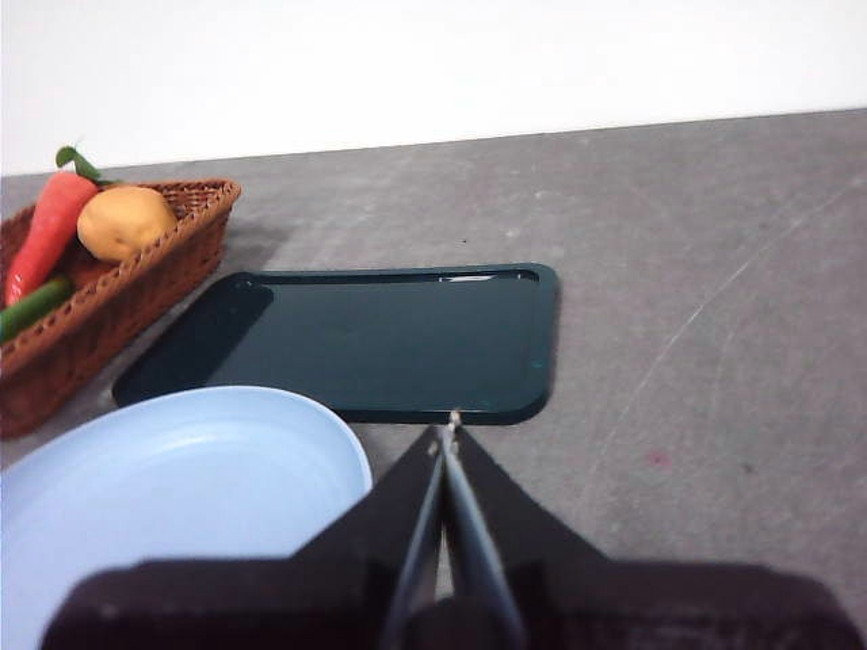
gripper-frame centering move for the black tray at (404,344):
1.0 in to the left / 3.1 in down
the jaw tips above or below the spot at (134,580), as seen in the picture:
above
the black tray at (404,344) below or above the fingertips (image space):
above
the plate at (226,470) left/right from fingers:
4.4 in to the left
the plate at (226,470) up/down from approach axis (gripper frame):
4.4 in down
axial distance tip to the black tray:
9.2 in
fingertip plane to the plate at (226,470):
5.9 in
